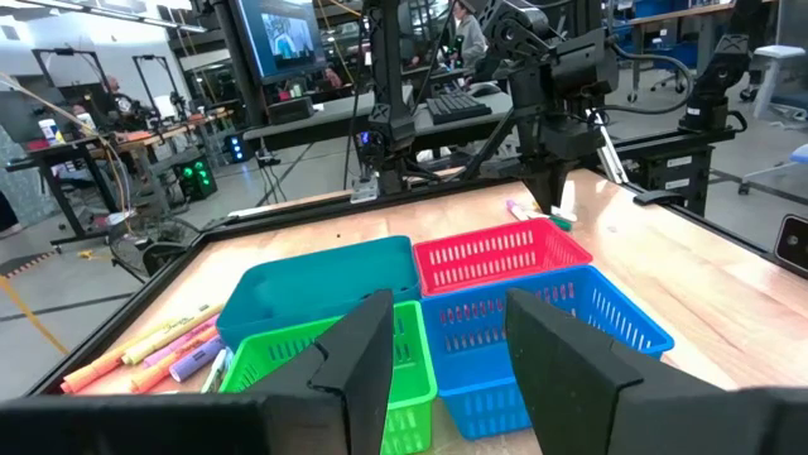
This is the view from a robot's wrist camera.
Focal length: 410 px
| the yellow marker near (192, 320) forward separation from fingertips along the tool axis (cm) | 30 |
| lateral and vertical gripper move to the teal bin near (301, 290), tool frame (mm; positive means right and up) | (-132, -165) |
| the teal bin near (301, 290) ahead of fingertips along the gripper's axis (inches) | 12 |
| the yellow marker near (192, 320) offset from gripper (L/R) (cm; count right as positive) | -26 |
